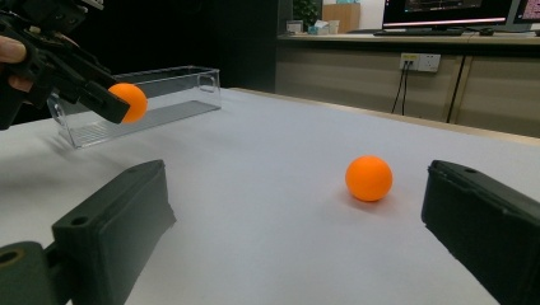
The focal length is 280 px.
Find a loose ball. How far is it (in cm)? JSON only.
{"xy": [368, 177], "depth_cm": 22.8}
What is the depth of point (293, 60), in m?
1.829
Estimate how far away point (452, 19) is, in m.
1.454
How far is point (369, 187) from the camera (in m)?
0.229
